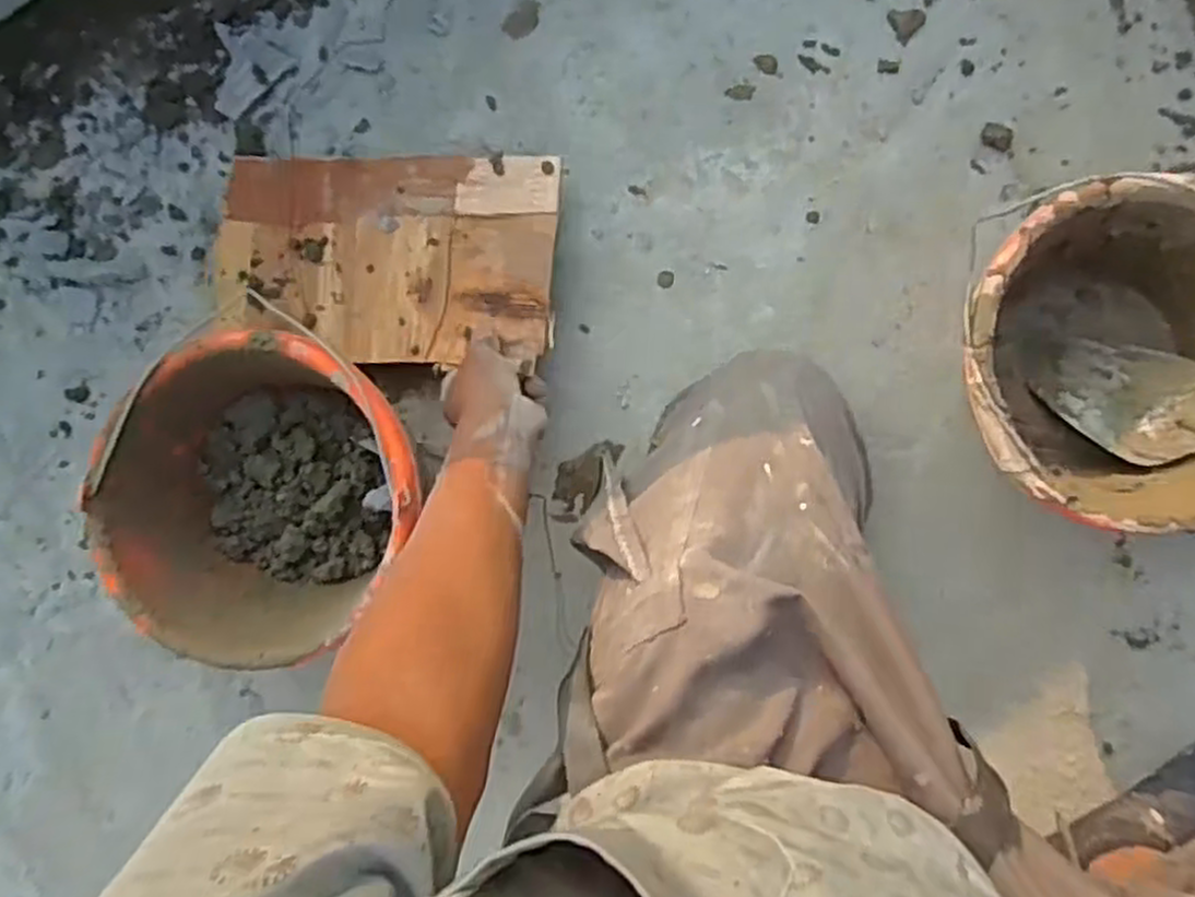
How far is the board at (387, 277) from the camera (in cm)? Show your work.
Endpoints: (213, 263), (553, 263)
True size: about 29.7 cm
Size in the image = 553 - 213 = 340 px
Focal length: about 830 px
Distance from the camera = focal length * true size / size in the image = 830 * 29.7 / 340 = 72.5 cm
